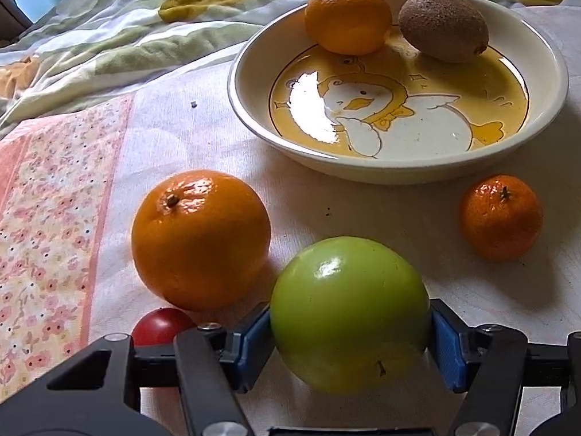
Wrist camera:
Query: In the image, which direction should the green apple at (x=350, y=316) be nudged to increase its distance from the kiwi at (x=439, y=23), right or left?
Result: Left.
Query: Someone told to hand over the right one of the green apple and the kiwi, as seen in this photo, gives the green apple. Was that wrong?
Result: Yes.
Query: If an ultrasonic sensor beside the lens pinged both, which echo would return first: the kiwi or the green apple?
Result: The green apple.
Query: Scanning the photo from its left edge to its right, does the centre come after or before the cream plate at (x=397, y=114)?
Result: Before.
Query: A puck slides from the cream plate at (x=397, y=114) horizontally toward the right border of the image. Will it go over the image's central vertical line?
Result: No.
